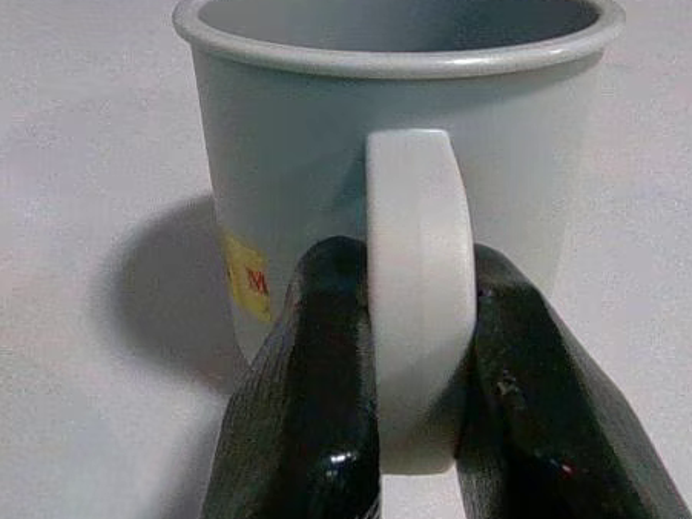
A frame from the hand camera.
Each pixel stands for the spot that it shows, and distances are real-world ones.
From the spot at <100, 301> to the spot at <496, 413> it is 0.129 meters.
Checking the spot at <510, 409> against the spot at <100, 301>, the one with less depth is the spot at <510, 409>.
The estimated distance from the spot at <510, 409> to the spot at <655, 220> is 0.156 meters.
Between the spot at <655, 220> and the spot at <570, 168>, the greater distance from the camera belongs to the spot at <655, 220>.
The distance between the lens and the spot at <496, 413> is 0.062 meters.
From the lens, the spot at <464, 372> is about 0.071 meters away.
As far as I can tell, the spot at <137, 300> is 0.164 meters from the camera.
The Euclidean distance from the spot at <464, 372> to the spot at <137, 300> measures 0.115 meters.
